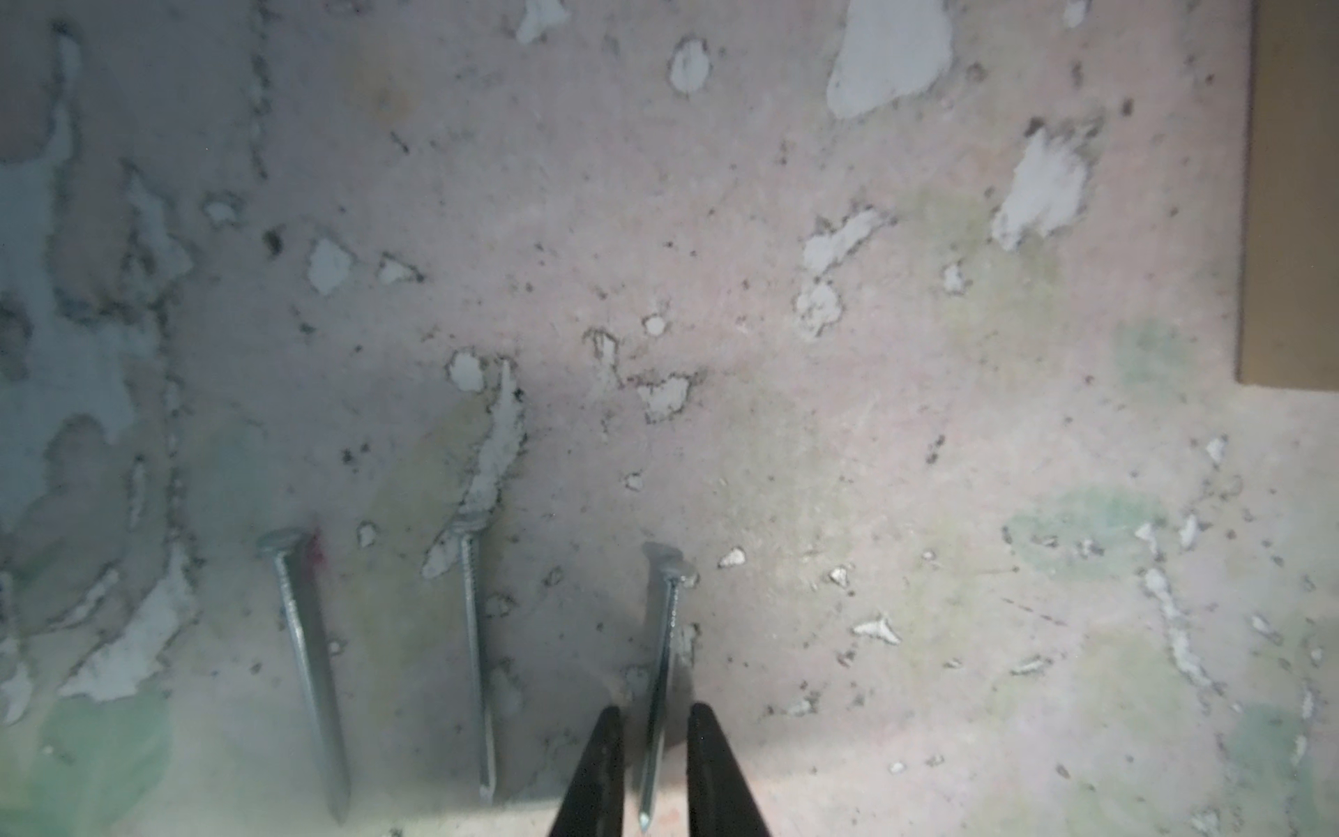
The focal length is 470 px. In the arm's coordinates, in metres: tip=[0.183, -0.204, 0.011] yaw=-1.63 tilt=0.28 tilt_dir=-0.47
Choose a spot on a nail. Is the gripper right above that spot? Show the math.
Nail: at (666, 622)
Where the gripper would land: (653, 710)
Gap right in the image ≈ 0.002 m
Gap up in the image ≈ 0.018 m
Image right, in the arm's axes = (cos(yaw), sin(yaw)) = (cos(-1.63), sin(-1.63)) = (-0.059, -0.998)
Image up, in the arm's axes = (-sin(yaw), cos(yaw)) = (0.998, -0.059)
Move = gap right × image right + gap up × image up = 0.002 × (-0.059, -0.998) + 0.018 × (0.998, -0.059) = (0.018, -0.003) m
Target = tip + move = (0.183, -0.204) + (0.018, -0.003) = (0.201, -0.207) m
Length of the move = √(0.018² + (-0.003)²) = 0.018 m
Lined up (within 0.02 m)? 0.018 < 0.02, so yes
